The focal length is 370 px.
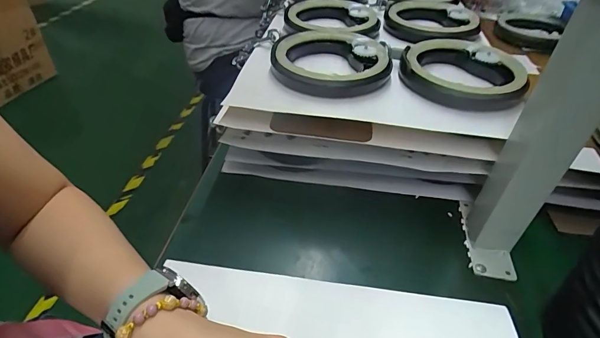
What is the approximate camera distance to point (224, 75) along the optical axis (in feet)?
3.540

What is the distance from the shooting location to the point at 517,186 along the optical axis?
31.1cm

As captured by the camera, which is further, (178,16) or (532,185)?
(178,16)

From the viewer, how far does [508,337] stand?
29.7 centimetres

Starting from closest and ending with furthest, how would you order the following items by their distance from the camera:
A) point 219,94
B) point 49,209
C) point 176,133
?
point 49,209, point 219,94, point 176,133

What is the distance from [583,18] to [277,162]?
11.30 inches

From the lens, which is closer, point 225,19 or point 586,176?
point 586,176

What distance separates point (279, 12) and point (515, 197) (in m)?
0.434

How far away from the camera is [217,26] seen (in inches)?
40.40

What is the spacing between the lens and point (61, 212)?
29.2 centimetres

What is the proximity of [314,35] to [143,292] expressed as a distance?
1.154ft

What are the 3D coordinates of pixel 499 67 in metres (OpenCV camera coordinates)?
(0.224, -0.113, 0.411)

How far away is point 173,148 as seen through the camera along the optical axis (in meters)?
1.812

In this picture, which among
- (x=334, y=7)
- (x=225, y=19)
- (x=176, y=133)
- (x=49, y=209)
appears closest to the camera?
(x=49, y=209)

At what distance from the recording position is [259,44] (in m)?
0.471

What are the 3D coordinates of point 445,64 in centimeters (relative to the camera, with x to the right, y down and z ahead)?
(17.2, -12.3, 43.4)

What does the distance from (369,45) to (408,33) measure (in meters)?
0.114

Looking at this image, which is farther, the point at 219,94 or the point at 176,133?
the point at 176,133

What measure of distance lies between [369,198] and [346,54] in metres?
0.177

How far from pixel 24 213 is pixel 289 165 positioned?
0.797 feet

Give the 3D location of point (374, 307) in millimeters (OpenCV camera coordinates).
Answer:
(64, 118, 312)

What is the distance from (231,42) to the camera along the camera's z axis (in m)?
1.022

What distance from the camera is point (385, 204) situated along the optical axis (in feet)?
1.383
